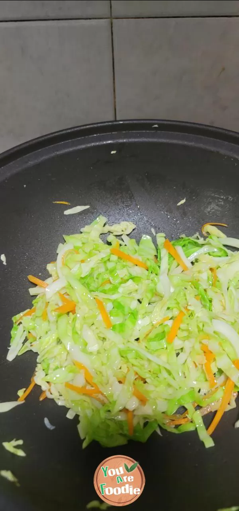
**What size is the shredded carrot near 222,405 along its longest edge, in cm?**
6.0

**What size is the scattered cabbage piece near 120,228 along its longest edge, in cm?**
4.2

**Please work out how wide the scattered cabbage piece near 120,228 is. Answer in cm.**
1.5

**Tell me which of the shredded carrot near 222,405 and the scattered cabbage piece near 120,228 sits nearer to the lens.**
shredded carrot

